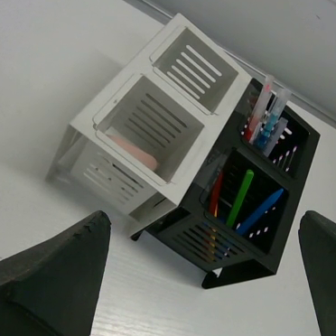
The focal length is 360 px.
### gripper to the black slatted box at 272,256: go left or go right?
right

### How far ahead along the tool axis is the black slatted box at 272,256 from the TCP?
7.4 cm

